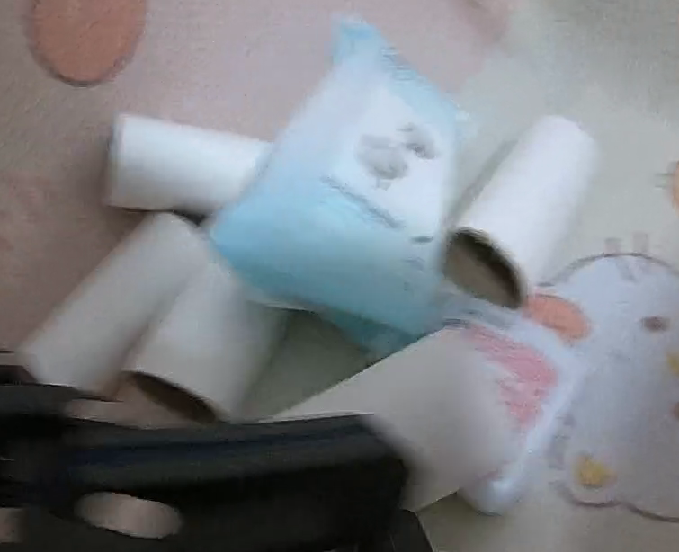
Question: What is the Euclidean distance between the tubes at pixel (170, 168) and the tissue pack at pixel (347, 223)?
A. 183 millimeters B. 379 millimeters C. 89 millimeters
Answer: C.

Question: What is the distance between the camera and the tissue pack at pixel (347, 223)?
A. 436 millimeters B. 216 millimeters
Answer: B.

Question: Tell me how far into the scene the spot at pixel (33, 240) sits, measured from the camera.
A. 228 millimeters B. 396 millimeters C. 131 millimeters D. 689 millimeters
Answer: A.

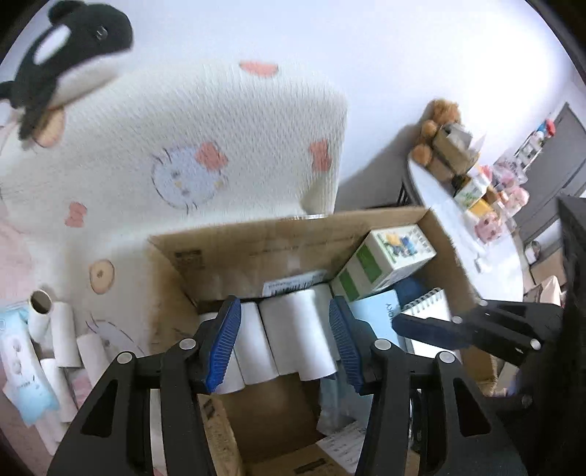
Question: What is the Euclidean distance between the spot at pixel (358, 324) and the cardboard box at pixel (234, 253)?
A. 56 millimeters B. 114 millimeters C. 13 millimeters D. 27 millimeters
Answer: B.

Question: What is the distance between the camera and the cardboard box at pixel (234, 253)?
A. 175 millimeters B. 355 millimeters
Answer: A.

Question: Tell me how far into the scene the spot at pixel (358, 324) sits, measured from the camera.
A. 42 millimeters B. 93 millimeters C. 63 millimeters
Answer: B.

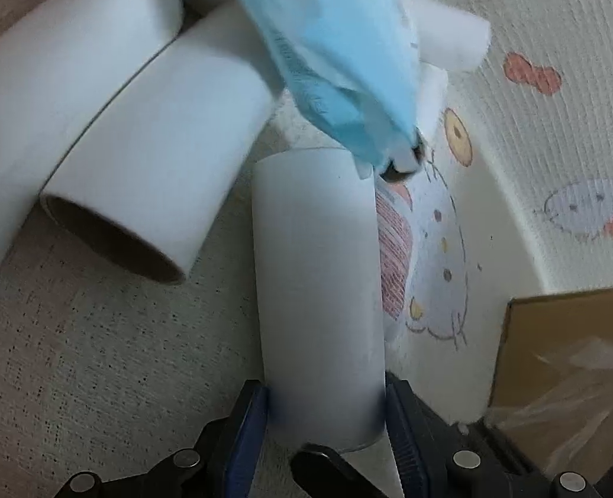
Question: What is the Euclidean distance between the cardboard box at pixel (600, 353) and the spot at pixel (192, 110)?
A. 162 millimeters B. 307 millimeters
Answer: B.

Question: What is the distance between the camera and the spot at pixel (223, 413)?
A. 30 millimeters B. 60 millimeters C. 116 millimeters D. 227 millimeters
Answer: C.

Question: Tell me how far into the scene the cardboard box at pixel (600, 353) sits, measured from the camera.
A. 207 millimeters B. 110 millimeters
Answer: A.

